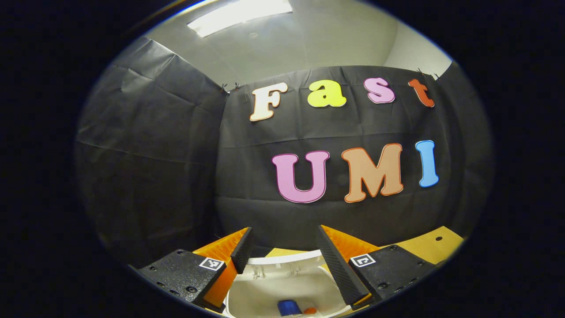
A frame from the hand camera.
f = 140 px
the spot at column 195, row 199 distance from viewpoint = 61.3 cm.
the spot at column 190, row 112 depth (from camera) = 59.7 cm.
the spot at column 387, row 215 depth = 53.9 cm.
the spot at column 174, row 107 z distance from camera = 48.0 cm.
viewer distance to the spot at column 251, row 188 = 77.9 cm.
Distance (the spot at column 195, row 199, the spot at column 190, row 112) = 52.8 cm.
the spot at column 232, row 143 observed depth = 86.1 cm.
